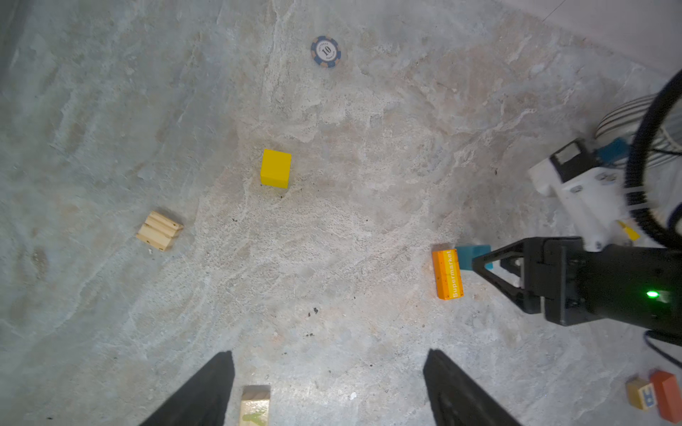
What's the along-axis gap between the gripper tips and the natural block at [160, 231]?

15.7 cm

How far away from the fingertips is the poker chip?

35.2 cm

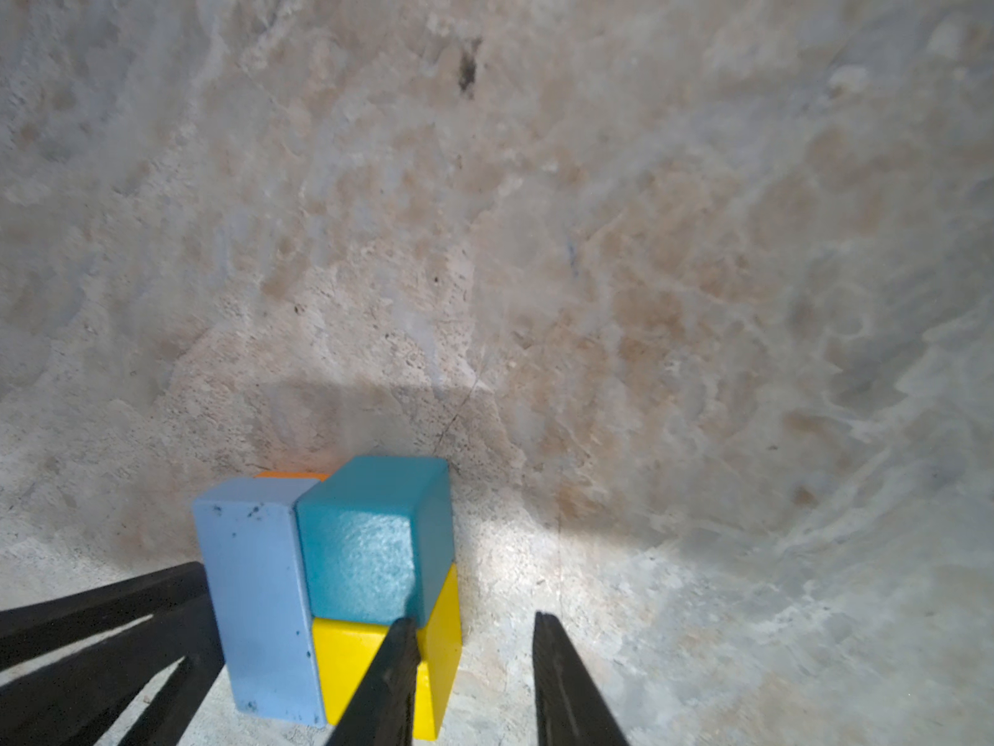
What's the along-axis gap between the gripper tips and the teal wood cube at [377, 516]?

1.1 cm

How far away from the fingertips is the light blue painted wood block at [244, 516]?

6.0 cm

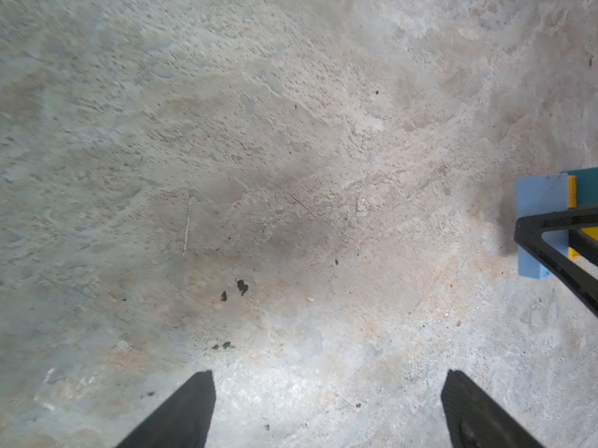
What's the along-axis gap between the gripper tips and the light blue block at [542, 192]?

11.0 cm

